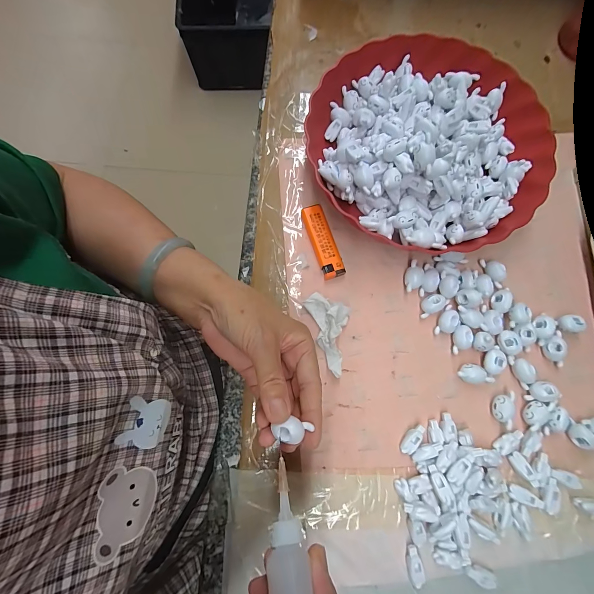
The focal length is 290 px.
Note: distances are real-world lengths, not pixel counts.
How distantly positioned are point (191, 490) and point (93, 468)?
0.569 feet

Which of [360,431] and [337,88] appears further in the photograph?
[337,88]

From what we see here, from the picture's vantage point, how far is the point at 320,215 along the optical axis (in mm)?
311

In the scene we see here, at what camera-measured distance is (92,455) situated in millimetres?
160

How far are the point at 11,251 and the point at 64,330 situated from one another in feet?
0.185

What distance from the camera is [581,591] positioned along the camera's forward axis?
0.253 m

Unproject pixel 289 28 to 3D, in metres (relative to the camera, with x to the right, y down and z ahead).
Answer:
(-0.010, -0.356, 0.390)

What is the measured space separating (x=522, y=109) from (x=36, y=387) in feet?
1.591

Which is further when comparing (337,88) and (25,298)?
(337,88)

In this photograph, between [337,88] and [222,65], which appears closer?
[337,88]

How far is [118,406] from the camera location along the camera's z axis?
7.07 inches

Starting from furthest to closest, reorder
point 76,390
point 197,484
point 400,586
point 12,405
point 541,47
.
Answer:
point 541,47, point 197,484, point 400,586, point 76,390, point 12,405

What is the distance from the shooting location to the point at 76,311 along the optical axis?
0.593ft

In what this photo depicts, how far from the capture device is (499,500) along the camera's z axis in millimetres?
261

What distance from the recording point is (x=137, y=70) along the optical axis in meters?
1.317

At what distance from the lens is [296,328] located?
0.238m

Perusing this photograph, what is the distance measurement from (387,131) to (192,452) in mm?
374

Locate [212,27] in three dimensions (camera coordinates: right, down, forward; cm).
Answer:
(-29.8, -94.7, 103.5)

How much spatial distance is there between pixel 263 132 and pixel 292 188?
0.083 metres

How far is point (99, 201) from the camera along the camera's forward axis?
0.279 meters

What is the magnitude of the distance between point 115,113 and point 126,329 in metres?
1.893

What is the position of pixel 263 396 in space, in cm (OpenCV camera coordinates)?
(-2.3, 7.0, 20.7)

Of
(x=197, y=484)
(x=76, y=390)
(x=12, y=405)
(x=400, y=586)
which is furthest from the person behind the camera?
(x=197, y=484)
